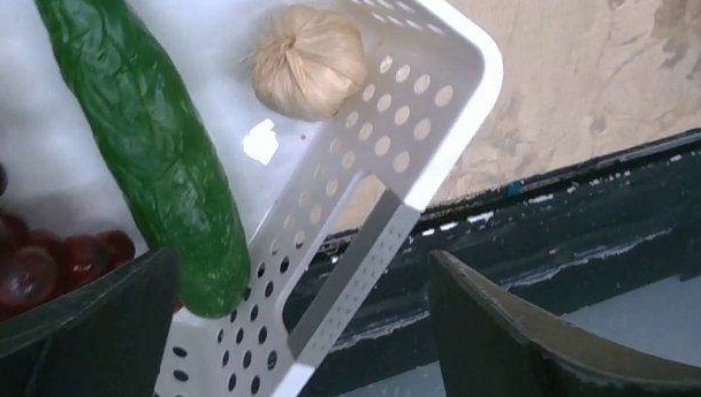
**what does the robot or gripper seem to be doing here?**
picking or placing produce in a basket

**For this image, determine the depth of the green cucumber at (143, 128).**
It's roughly 18.0 cm from the lens.

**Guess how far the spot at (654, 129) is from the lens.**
About 34.3 cm.

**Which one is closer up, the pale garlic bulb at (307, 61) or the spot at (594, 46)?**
It's the pale garlic bulb at (307, 61).

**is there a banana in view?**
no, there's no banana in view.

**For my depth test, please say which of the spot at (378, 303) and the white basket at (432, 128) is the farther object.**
The spot at (378, 303) is the farther one.

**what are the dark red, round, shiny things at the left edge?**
they look like red grapes

